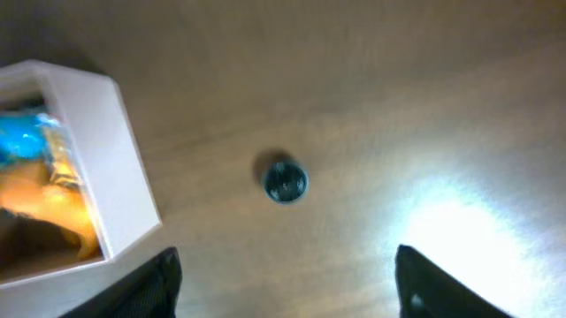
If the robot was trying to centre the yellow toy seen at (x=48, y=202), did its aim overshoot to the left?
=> No
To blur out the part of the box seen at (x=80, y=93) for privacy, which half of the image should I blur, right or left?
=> Left
